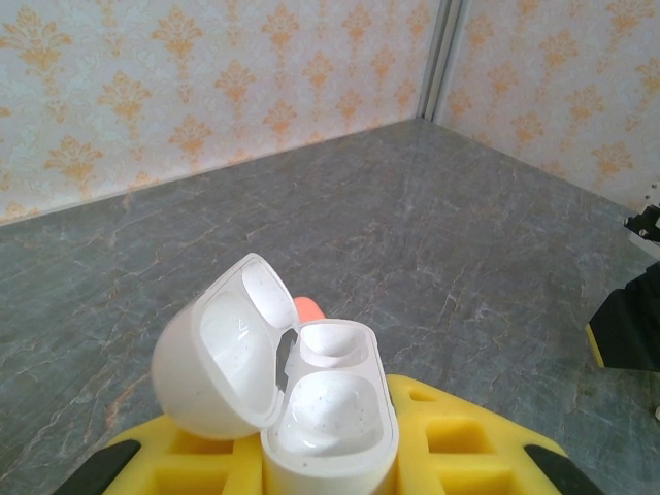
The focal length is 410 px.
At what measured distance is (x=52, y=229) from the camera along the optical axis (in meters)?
0.418

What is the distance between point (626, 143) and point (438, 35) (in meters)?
0.360

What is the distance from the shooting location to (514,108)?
69.9cm

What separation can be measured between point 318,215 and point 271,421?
1.393 ft

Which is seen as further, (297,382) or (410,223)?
(410,223)

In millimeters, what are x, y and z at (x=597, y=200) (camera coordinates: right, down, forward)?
(387, -68, 571)

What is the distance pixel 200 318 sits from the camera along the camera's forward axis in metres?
0.062

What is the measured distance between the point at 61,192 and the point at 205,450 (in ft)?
1.675

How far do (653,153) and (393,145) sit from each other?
14.43 inches

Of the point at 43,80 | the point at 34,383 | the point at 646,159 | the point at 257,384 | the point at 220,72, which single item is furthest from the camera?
the point at 646,159

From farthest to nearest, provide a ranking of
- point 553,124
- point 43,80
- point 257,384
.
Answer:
1. point 553,124
2. point 43,80
3. point 257,384

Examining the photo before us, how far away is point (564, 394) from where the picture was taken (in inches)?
12.29

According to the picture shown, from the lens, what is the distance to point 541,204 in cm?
54.6

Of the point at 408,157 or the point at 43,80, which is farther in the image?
the point at 408,157

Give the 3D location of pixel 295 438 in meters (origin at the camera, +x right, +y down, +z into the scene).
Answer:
(-0.004, 0.029, 0.061)

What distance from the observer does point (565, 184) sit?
601 millimetres

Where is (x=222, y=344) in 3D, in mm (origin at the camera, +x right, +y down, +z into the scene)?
(-16, 15, 62)

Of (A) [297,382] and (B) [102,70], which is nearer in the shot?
(A) [297,382]

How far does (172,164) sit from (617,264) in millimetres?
559

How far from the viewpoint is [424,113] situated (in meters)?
0.814

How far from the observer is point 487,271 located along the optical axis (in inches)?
16.66

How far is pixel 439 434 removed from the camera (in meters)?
0.069

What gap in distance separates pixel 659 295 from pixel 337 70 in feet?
1.736
